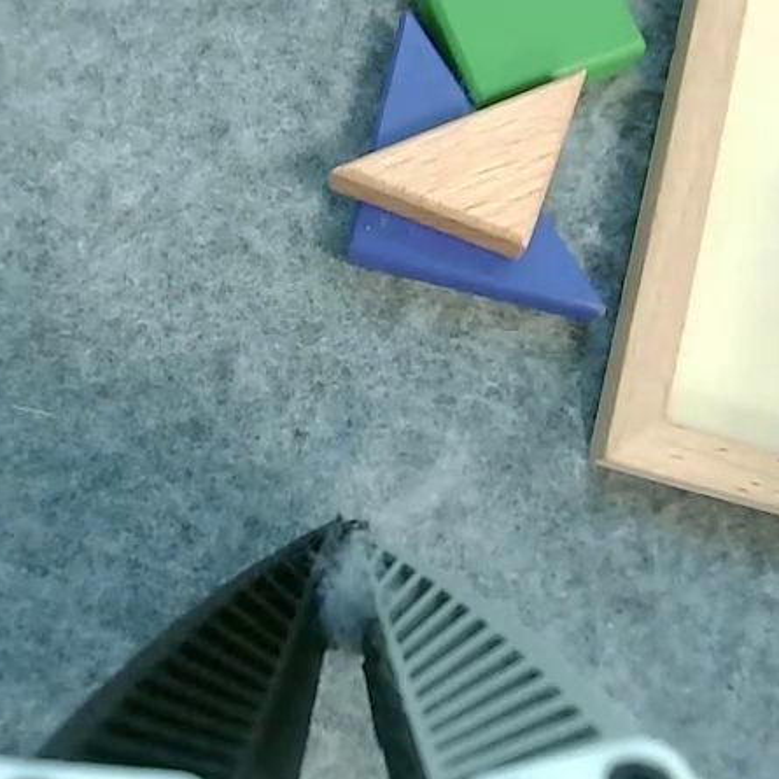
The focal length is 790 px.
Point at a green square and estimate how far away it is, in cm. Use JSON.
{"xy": [506, 48], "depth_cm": 14.5}
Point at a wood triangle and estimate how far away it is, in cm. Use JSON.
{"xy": [471, 179], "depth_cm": 13.2}
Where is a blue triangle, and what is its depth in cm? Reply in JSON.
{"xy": [421, 97], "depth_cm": 14.2}
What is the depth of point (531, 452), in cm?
14.4
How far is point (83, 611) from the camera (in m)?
0.13
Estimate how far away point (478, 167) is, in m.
0.13
